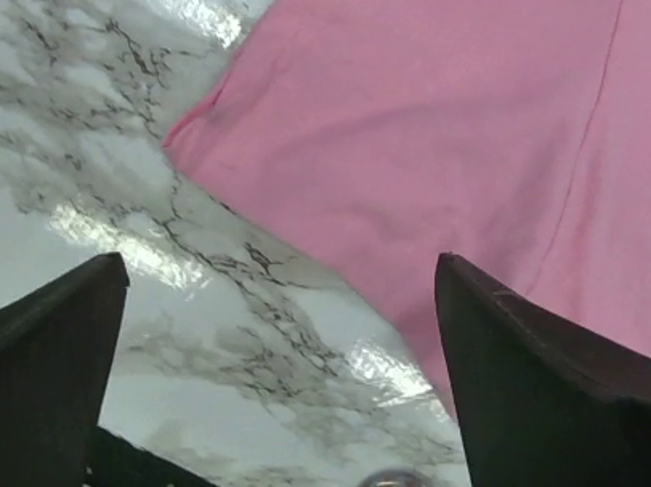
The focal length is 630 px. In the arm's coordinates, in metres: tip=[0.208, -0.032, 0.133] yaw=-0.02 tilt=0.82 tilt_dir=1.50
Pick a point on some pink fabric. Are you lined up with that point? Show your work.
Pink fabric: at (526, 88)
Where the gripper would land if lowered straight down: (274, 220)
Gap right in the image ≈ 0.110 m
Gap up in the image ≈ 0.057 m
Image right, in the arm's axes = (cos(yaw), sin(yaw)) = (cos(-0.02), sin(-0.02)) = (1.000, -0.020)
Image up, in the arm's axes = (-sin(yaw), cos(yaw)) = (0.020, 1.000)
Move = gap right × image right + gap up × image up = 0.110 × (1.000, -0.020) + 0.057 × (0.020, 1.000) = (0.111, 0.055) m
New position = tip + move = (0.208, -0.032) + (0.111, 0.055) = (0.319, 0.023) m
Distance to move = √(0.111² + 0.055²) = 0.124 m
Lined up (within 0.02 m)? 0.124 ≥ 0.02, so no
